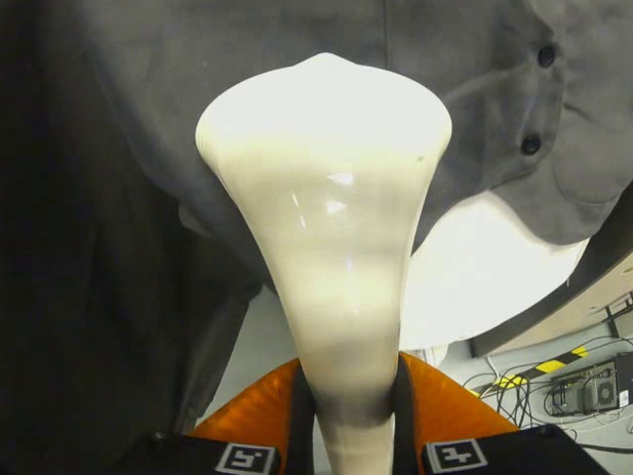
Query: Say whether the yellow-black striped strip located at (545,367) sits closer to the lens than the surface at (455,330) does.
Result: No.
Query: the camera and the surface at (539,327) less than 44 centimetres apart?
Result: No.
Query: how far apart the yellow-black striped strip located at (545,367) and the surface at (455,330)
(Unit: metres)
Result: 1.018 metres.
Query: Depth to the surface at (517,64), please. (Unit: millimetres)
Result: 138 millimetres.
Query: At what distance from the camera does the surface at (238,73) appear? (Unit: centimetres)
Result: 15.8 centimetres.
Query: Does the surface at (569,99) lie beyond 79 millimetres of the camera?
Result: Yes.
